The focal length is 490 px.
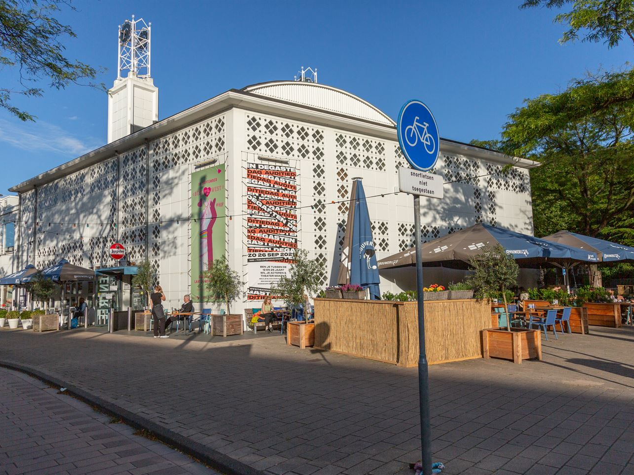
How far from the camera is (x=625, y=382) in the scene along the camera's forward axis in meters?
7.26

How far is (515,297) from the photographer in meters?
18.2

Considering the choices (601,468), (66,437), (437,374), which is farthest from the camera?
(437,374)

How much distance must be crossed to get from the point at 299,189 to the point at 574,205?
703 inches

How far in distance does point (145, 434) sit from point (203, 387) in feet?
6.81

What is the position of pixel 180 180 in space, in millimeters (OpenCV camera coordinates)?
(-5230, -2197, 18749)

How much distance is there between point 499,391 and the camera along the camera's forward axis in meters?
6.88

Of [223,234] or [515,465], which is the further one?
[223,234]

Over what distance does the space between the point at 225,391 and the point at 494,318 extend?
7873mm

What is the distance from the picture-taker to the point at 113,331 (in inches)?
719

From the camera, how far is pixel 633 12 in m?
11.6

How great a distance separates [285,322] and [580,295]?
9.92m

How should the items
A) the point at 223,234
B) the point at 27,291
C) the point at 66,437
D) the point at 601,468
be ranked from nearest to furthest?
the point at 601,468 → the point at 66,437 → the point at 223,234 → the point at 27,291

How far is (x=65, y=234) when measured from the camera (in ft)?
87.8

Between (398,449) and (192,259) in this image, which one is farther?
(192,259)

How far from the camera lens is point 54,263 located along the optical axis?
89.5 ft

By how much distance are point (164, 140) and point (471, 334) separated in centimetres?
1497

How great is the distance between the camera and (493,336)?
9.65 meters

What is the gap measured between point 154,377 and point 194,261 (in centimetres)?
910

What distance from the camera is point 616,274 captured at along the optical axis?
32.8m

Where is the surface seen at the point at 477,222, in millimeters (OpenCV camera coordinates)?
(7848, -740, 23639)

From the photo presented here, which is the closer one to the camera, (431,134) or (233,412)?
(431,134)

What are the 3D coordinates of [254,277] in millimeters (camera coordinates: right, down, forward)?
(-2056, 1319, 16157)
